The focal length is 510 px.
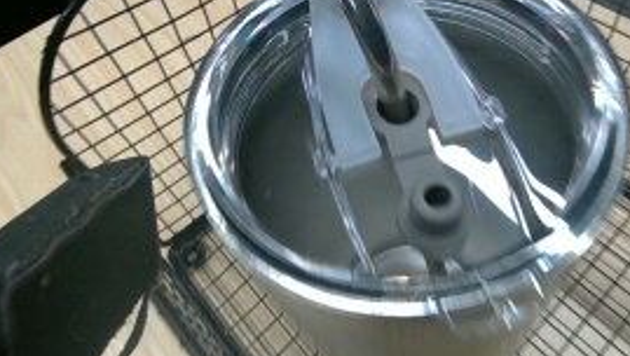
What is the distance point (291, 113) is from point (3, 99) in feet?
1.119

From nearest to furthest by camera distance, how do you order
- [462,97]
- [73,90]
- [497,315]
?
[497,315], [462,97], [73,90]

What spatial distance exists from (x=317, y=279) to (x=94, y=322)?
0.109 ft

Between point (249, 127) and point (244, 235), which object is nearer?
point (244, 235)

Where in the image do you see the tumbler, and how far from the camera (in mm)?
(413,209), 92 mm

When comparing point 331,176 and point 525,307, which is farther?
point 331,176

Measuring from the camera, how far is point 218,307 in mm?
267

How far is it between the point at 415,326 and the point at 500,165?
1.40 inches

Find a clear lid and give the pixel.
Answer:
[565, 78]

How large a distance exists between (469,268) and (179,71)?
0.319 metres

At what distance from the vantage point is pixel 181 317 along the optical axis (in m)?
0.266

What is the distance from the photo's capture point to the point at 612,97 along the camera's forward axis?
94mm

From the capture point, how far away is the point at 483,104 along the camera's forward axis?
105 mm

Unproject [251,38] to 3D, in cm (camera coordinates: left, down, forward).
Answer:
(1.5, -3.3, 12.0)

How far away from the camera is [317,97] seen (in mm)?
111

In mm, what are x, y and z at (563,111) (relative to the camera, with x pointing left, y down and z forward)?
(-53, -14, 103)

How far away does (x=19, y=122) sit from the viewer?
0.363 m

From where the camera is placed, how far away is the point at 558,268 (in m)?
0.081

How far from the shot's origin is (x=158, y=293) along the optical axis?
0.894 ft
